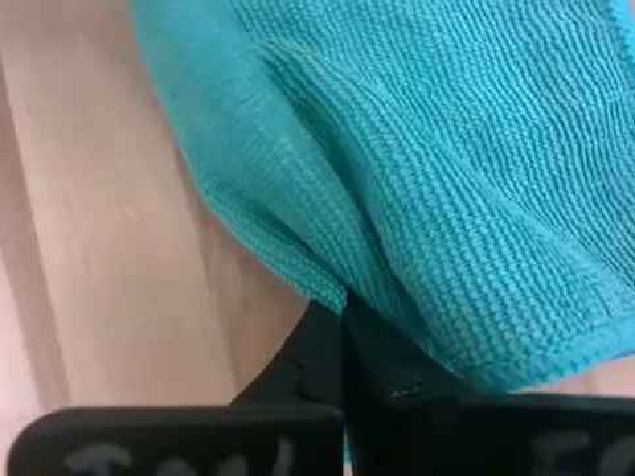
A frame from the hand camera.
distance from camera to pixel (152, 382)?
roughly 10.2 centimeters

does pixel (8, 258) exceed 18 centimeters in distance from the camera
no

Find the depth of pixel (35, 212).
roughly 10.4 centimeters

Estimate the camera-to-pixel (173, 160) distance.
roughly 10.6 centimeters

